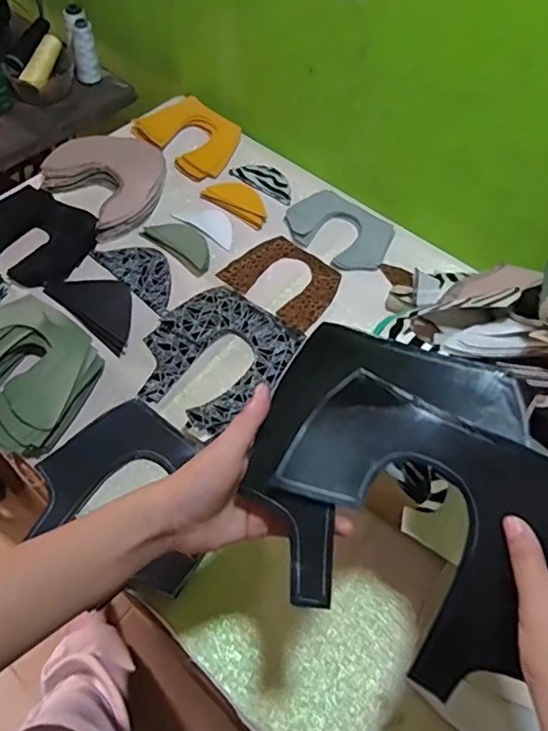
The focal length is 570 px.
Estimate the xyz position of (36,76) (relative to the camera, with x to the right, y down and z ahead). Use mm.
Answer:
(-410, -498, 884)

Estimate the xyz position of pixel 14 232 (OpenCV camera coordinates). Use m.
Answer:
(-0.375, -0.191, 0.769)

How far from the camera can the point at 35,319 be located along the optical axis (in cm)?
66.0

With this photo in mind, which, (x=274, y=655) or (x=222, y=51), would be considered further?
(x=222, y=51)

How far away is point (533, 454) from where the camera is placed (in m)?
0.397

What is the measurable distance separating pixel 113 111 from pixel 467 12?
2.094 feet

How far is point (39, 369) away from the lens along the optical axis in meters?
0.634

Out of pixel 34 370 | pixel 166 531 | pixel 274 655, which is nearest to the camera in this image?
pixel 166 531

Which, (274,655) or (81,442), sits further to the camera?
(81,442)

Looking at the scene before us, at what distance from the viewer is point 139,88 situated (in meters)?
1.000

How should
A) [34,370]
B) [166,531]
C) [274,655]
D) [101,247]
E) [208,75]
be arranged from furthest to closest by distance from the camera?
[208,75] > [101,247] > [34,370] > [274,655] > [166,531]

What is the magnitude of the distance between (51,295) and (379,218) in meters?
0.484

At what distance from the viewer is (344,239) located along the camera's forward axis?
81.5 cm

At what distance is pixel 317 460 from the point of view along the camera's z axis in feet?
1.344

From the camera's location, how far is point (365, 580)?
60.6 centimetres

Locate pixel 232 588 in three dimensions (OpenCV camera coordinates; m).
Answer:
(-0.044, 0.212, 0.599)

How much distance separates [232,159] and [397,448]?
63.0cm

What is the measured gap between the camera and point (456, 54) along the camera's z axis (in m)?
0.632

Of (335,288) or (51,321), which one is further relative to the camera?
(335,288)

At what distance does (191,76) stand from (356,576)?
808mm

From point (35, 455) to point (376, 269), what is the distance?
49.9cm

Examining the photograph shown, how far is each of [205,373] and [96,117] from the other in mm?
572

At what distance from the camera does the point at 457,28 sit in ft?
2.006
